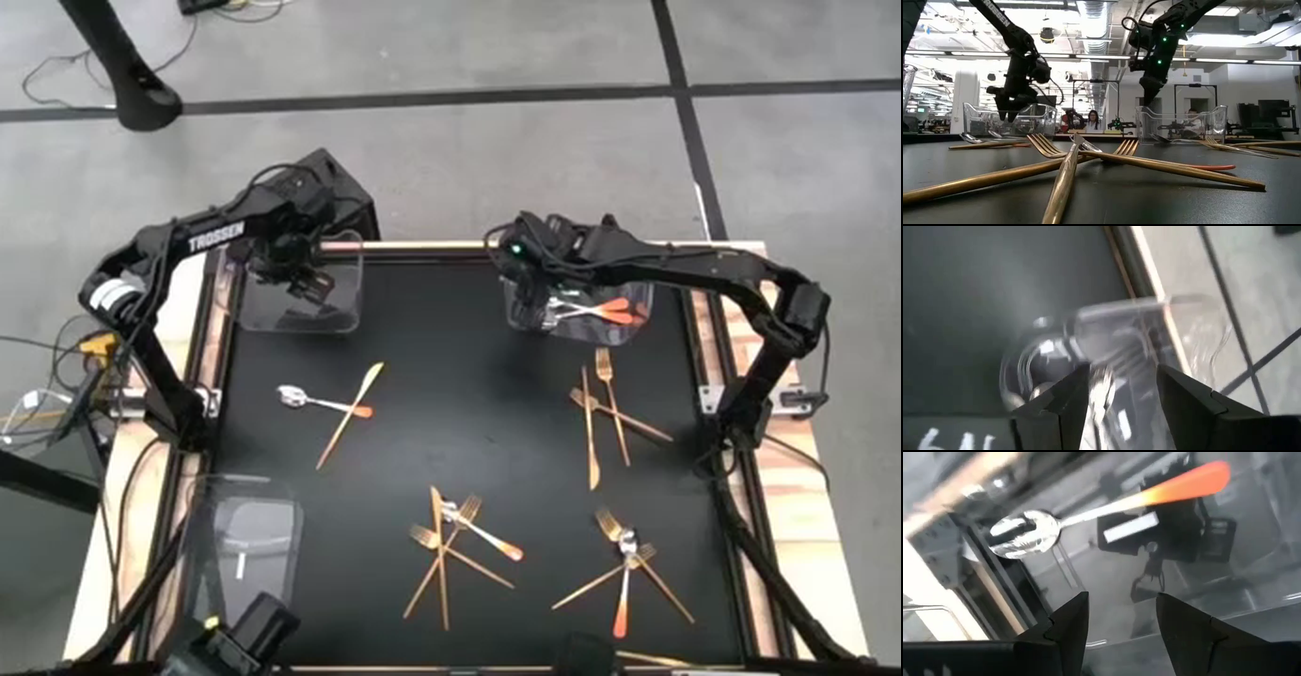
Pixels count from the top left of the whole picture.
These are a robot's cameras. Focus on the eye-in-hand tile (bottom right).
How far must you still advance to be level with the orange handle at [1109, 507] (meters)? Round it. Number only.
0.06
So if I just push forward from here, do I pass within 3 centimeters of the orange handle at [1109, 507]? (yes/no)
No.
